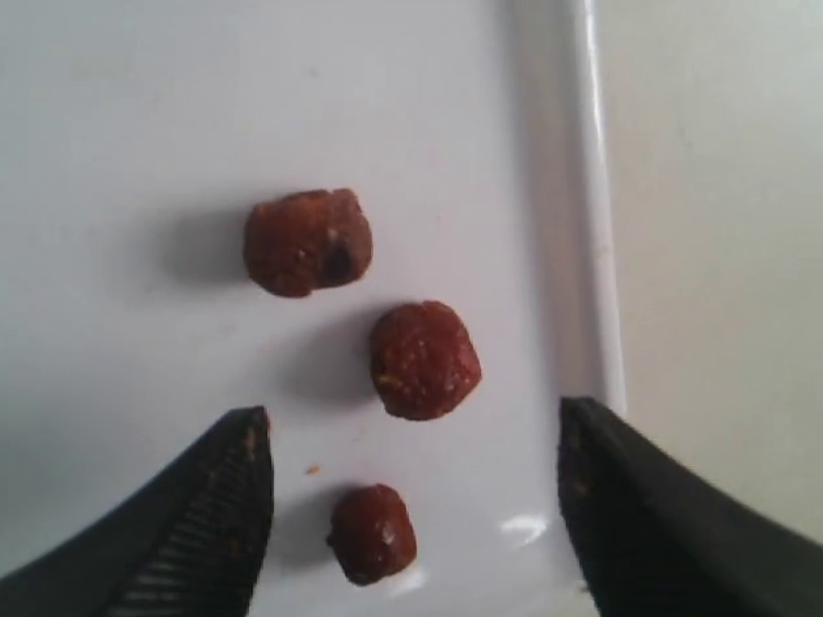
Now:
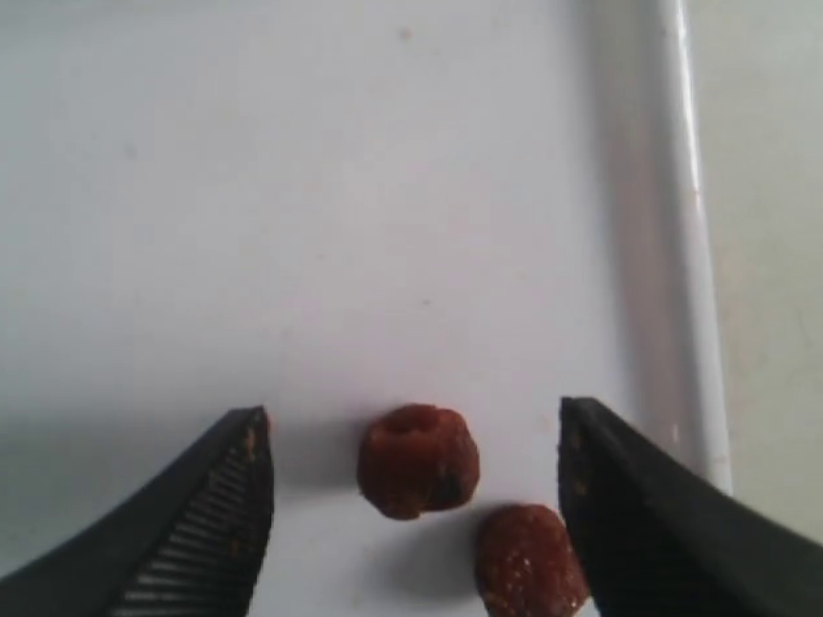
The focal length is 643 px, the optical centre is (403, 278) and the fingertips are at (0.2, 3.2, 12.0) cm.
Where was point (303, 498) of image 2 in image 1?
[195, 295]
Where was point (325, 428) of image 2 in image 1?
[213, 214]
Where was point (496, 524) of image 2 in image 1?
[391, 315]
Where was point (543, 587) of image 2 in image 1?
[437, 365]
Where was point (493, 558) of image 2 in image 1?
[388, 344]
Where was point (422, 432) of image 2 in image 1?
[312, 200]
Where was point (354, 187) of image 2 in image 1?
out of view
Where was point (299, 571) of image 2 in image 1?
[192, 373]
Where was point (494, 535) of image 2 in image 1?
[390, 324]
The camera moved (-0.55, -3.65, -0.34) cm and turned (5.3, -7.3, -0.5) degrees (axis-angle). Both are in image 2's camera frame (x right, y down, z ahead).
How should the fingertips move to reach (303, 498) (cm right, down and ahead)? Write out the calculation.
Match in image 1: (195, 295)
Lens distortion: small
Corrected for the turn = (195, 295) rotated by (-5.3, 7.3, 0.5) degrees = (281, 352)
Shift in y = 352 - 498 = -146 px
Pixels from centre = 352 - 278 = 74 px
Depth = (focal length × move down - pixels from centre × move ahead) / shift = (643 × (-3.65) - 74 × (-0.34)) / (-146) = (-2346.95 - (-25.16)) / (-146) = -2321.79 / (-146) = 15.9 cm
Right of the camera = (x - centre x) × depth / focal length = (303 - 403) × 15.9 / 643 = -2.5 cm
Down from the camera = (y - centre y) × depth / focal length = (498 - 278) × 15.9 / 643 = 5.4 cm
Offset = (right, down, depth) - fingertips = (-2.5, 5.4, 15.9) - (0.2, 3.2, 12.0) = (-2.7, 2.2, 3.9) cm
Between the fingers? no
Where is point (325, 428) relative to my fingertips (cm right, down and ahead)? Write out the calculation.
Match in image 1: (213, 214)
Lens distortion: small
Corrected for the turn = (213, 214) rotated by (-5.3, 7.3, 0.5) degrees = (300, 273)
Shift in y = 273 - 428 = -155 px
Pixels from centre = 273 - 278 = -5 px
Depth = (focal length × move down - pixels from centre × move ahead) / shift = (643 × (-3.65) - (-5) × (-0.34)) / (-155) = (-2346.95 - 1.7) / (-155) = -2348.65 / (-155) = 15.2 cm
Right of the camera = (x - centre x) × depth / focal length = (325 - 403) × 15.2 / 643 = -1.8 cm
Down from the camera = (y - centre y) × depth / focal length = (428 - 278) × 15.2 / 643 = 3.5 cm
Offset = (right, down, depth) - fingertips = (-1.8, 3.5, 15.2) - (0.2, 3.2, 12.0) = (-2.0, 0.3, 3.2) cm
Between the fingers? no
